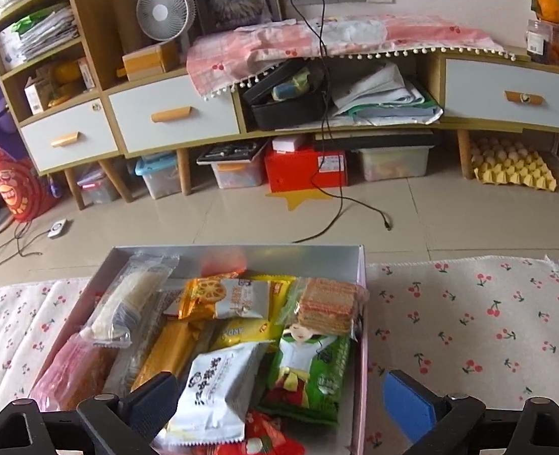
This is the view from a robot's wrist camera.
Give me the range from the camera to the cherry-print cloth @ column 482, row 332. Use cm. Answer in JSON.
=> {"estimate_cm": 27.4}
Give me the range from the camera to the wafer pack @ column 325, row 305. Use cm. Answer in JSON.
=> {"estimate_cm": 24.1}
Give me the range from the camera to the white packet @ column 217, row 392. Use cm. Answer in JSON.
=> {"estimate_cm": 20.8}
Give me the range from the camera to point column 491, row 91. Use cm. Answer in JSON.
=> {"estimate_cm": 83.9}
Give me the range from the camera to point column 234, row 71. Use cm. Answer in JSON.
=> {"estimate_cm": 90.7}
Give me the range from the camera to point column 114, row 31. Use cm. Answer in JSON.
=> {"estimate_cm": 98.2}
